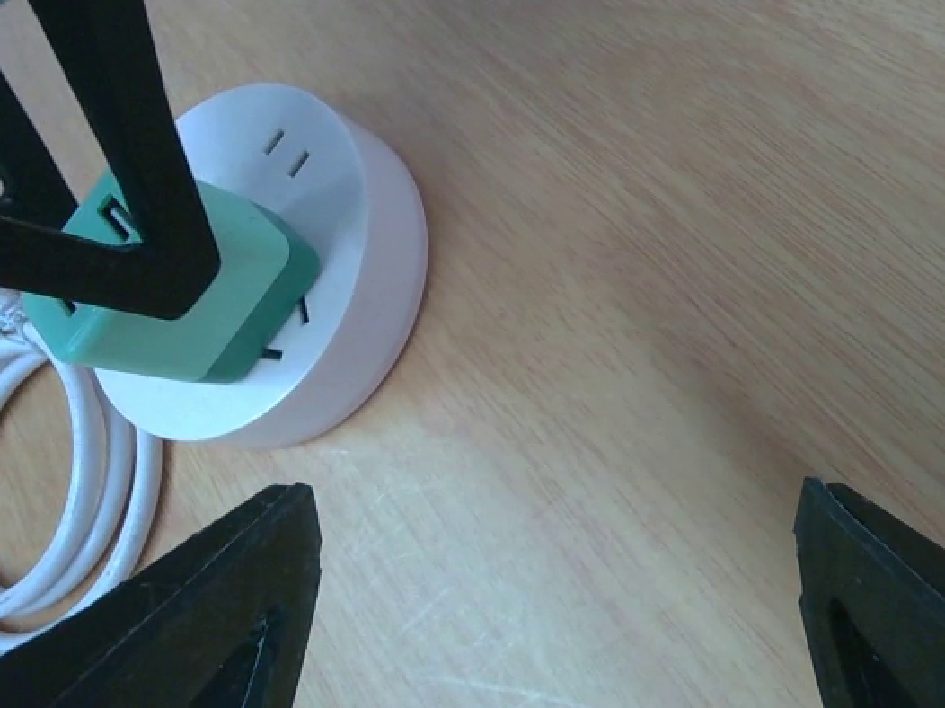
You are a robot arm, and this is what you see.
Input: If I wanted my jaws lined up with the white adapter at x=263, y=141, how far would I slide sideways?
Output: 0.081 m left
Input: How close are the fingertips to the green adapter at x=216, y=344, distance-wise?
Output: 0.100 m
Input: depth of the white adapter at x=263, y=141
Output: 0.194 m
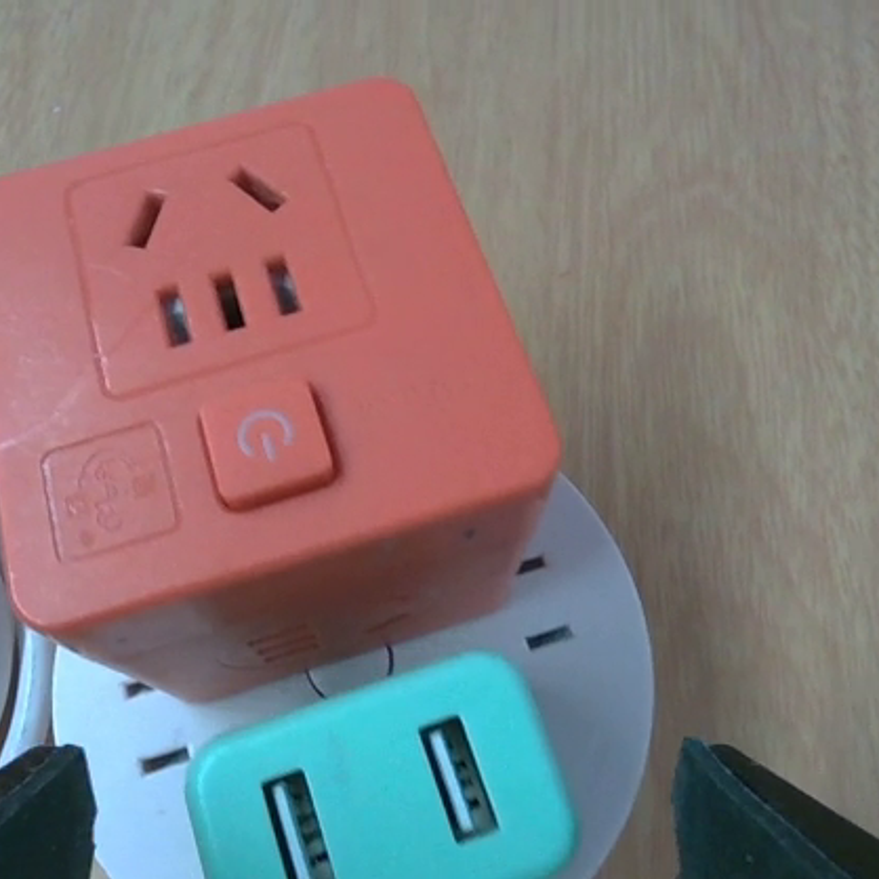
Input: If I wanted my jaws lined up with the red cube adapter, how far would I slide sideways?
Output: 0.011 m left
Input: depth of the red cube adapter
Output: 0.084 m
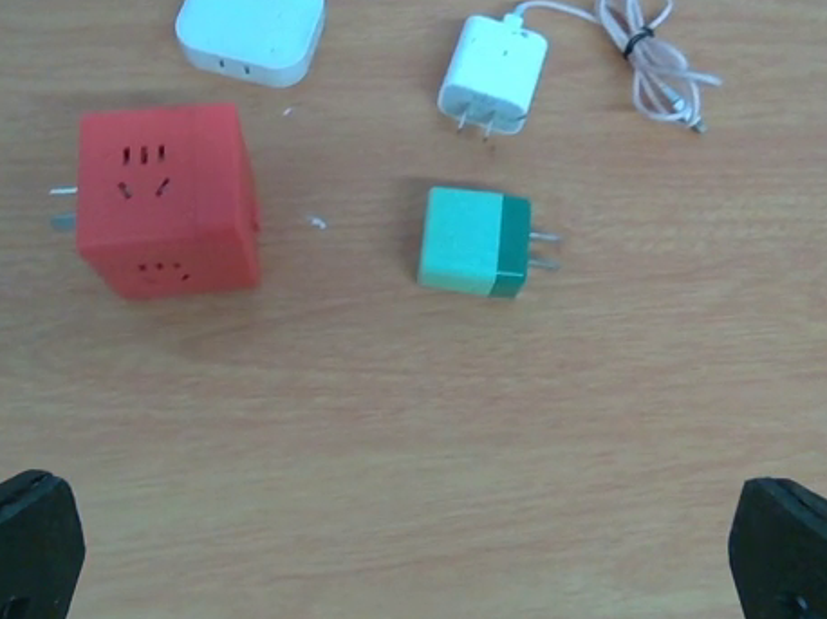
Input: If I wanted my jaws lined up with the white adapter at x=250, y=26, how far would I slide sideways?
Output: 0.078 m left
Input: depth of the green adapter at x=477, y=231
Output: 0.297 m
